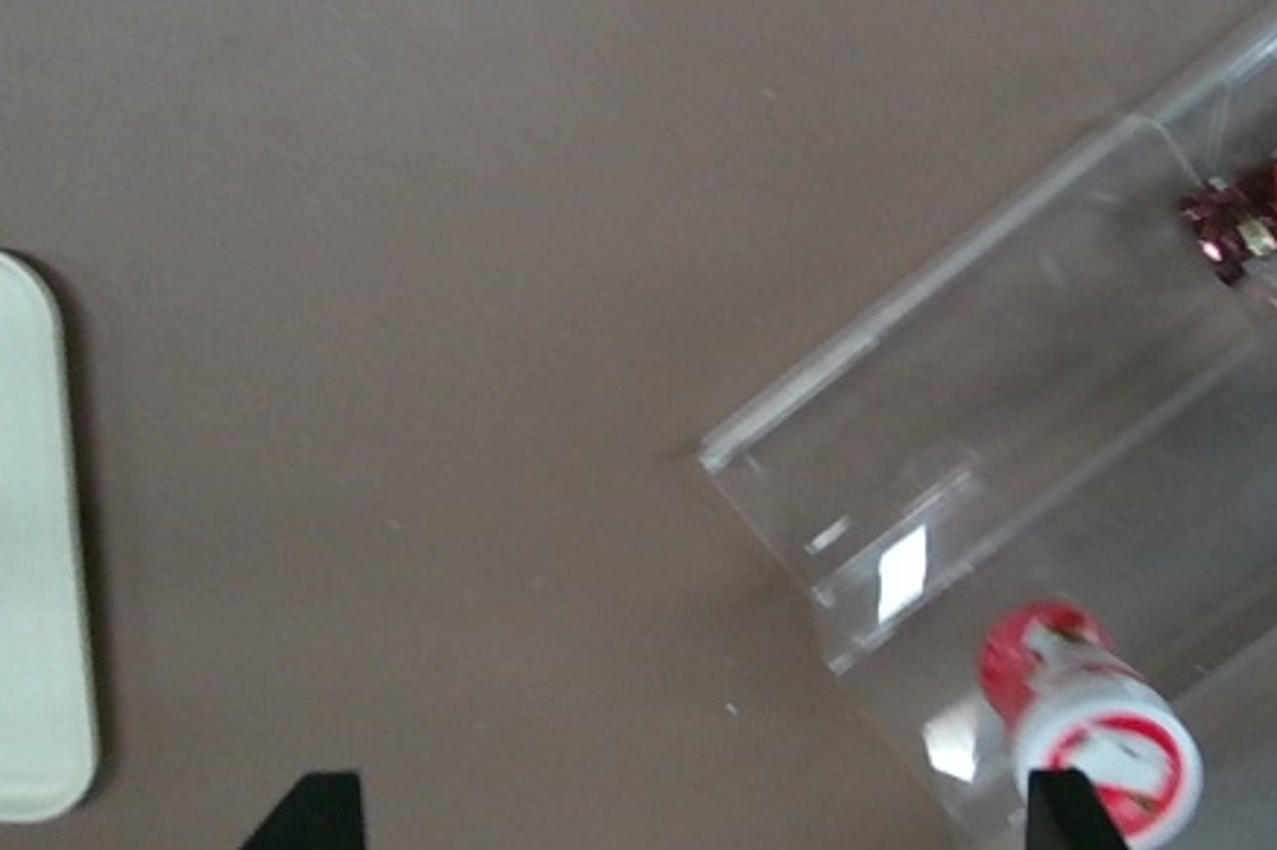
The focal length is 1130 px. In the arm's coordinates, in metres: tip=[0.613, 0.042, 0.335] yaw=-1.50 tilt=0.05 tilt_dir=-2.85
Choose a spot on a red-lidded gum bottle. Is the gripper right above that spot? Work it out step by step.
Red-lidded gum bottle: pixel (1088, 725)
Going straight down, the gripper lands at: (744, 373)
Gap right in the image: about 0.104 m
Gap up in the image: about -0.084 m
Image right, in the arm's axes = (cos(yaw), sin(yaw)) = (cos(-1.50), sin(-1.50)) = (0.071, -0.997)
Image up, in the arm's axes = (-sin(yaw), cos(yaw)) = (0.997, 0.071)
Move = gap right * image right + gap up * image up = 0.104 * (0.071, -0.997) + (-0.084) * (0.997, 0.071) = (-0.076, -0.110) m
New position = tip + move = (0.613, 0.042) + (-0.076, -0.110) = (0.537, -0.068) m
Length of the move = sqrt((-0.076)^2 + (-0.110)^2) = 0.134 m
Lined up (within 0.02 m)? 0.134 >= 0.02, so no
